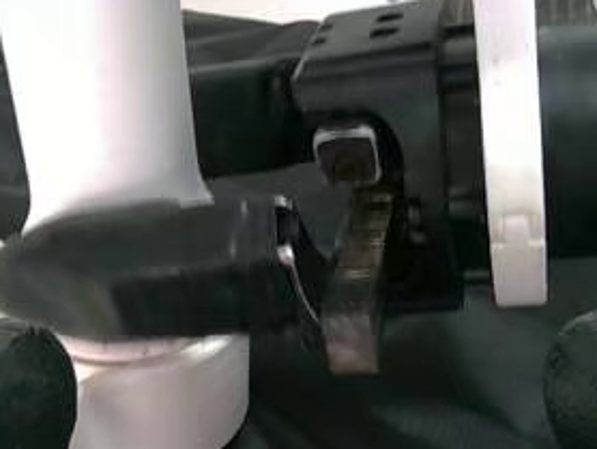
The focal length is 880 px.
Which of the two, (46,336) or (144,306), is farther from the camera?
(144,306)

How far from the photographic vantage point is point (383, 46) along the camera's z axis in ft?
0.530

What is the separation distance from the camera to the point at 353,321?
6.02 inches

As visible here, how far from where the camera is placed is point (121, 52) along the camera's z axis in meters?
0.177

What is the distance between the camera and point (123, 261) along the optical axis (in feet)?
0.550

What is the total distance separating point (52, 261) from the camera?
0.582 feet

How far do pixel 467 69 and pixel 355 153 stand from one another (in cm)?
2.5

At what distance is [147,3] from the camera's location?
0.177 metres

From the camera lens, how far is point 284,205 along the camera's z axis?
16.2cm

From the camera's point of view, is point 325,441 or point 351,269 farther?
point 325,441

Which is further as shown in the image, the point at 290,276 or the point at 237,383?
the point at 237,383

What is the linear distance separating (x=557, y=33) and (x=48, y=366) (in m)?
0.114

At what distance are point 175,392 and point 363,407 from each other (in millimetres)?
57

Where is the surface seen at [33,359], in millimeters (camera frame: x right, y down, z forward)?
(-27, 14, 87)

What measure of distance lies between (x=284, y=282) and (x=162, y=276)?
2.4 centimetres

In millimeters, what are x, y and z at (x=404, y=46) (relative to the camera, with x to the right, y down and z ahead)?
(18, -31, 159)

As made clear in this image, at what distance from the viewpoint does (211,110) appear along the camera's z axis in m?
0.204

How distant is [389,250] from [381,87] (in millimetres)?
31

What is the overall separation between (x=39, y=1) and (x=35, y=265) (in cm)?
5.3

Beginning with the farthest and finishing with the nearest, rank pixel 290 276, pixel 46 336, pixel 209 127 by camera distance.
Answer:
pixel 209 127
pixel 290 276
pixel 46 336

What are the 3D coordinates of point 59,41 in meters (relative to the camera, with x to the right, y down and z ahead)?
(-0.048, -0.037, 0.176)

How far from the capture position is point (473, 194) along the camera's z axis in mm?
159

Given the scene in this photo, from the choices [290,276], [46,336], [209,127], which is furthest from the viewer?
[209,127]
